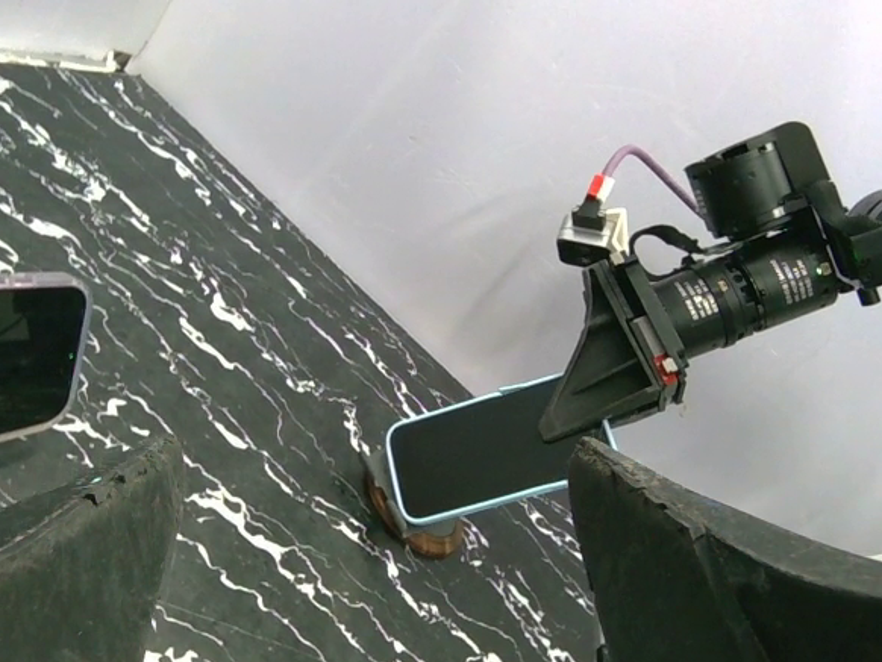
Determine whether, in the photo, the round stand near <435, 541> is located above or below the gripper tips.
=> below
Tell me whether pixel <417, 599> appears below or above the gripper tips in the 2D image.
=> below
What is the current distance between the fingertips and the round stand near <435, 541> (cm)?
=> 35.2
